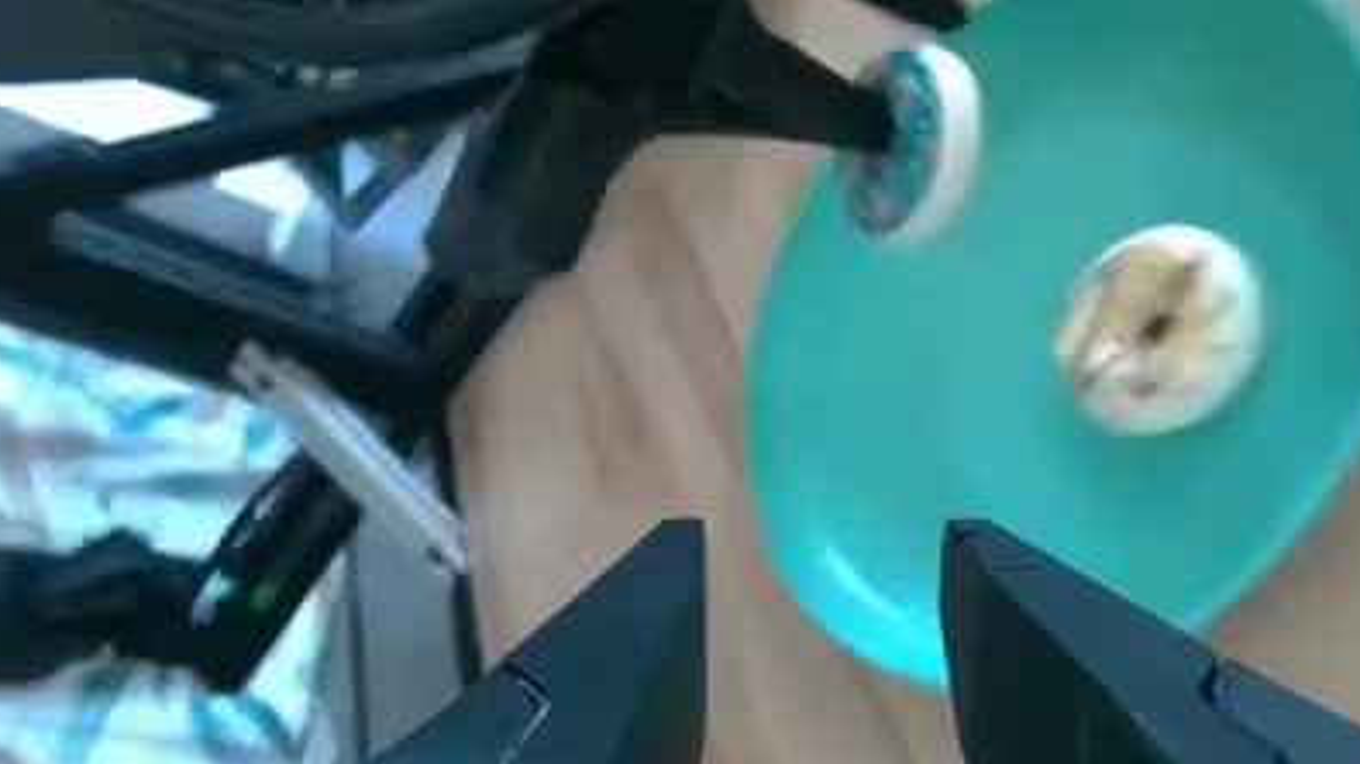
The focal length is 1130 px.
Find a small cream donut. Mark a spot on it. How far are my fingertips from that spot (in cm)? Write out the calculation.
Where the fingertips would meet: at (848, 587), depth ≈ 10.9 cm
Small cream donut: at (1162, 328), depth ≈ 25.1 cm
Ahead = object depth − fingertip depth = 25.1 − 10.9 = 14.2 cm
Right of the fingertips ≈ 8.4 cm
Down from the fingertips ≈ -3.3 cm
Distance = √(ahead² + right² + down²) = √(14.2² + 8.4² + (-3.3)²) = 16.8 cm
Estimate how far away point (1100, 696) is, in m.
0.072
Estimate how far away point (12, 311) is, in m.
0.478
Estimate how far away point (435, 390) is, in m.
0.584
